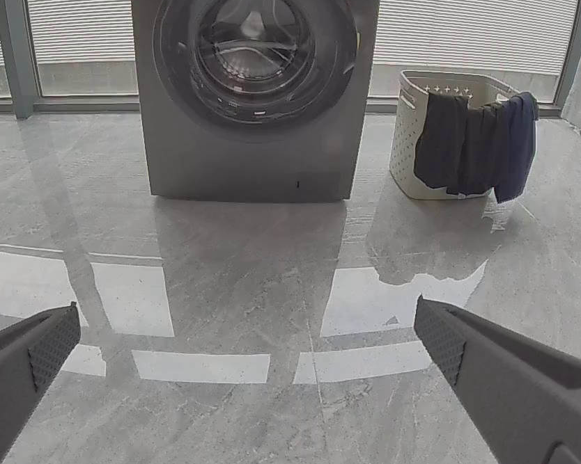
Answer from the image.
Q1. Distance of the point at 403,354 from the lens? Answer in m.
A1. Around 0.739 m.

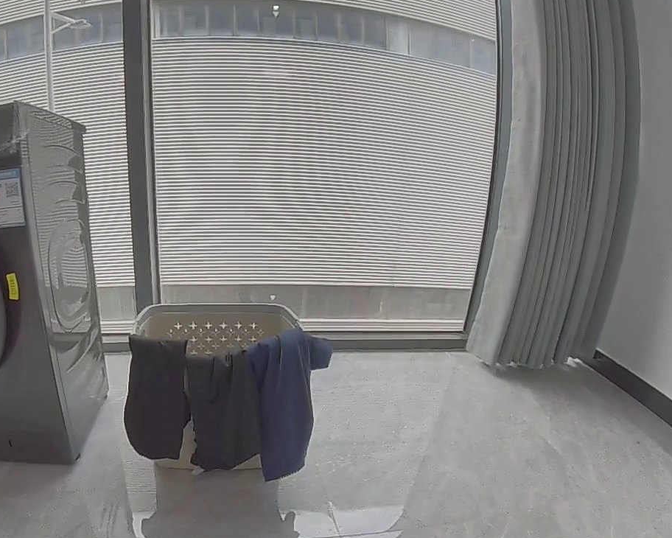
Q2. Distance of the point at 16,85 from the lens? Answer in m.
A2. Around 1.060 m.

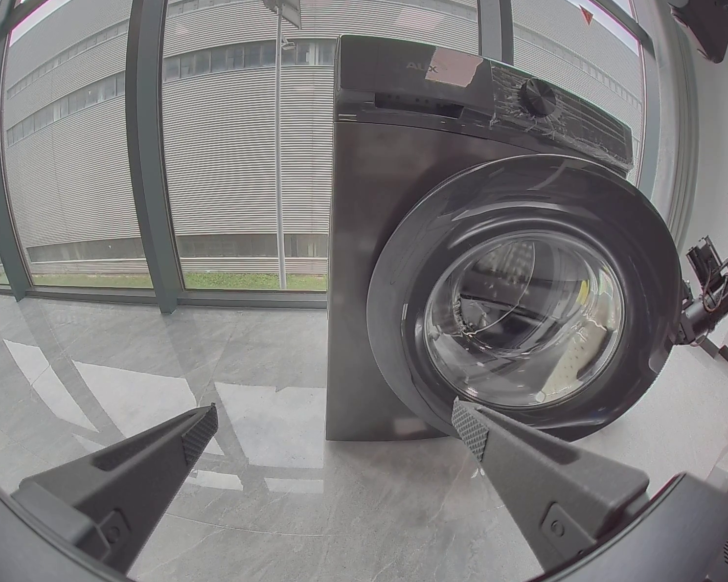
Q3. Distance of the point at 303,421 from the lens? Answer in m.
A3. Around 0.671 m.

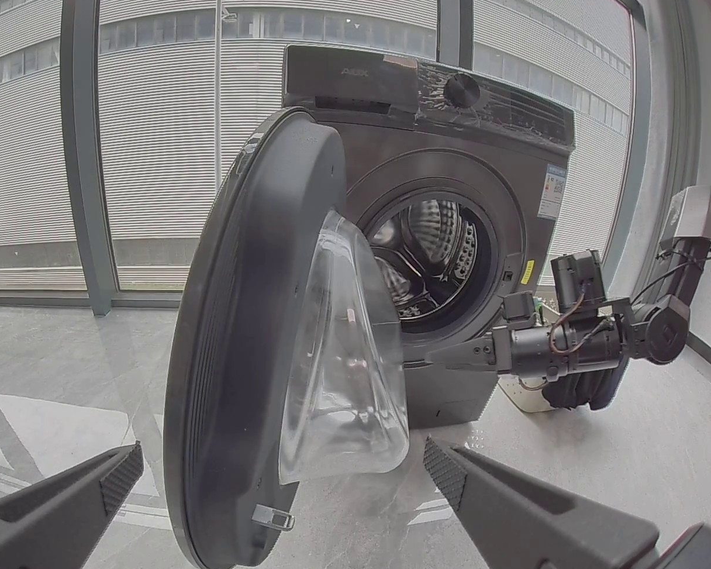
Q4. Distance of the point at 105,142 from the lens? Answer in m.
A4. Around 0.898 m.

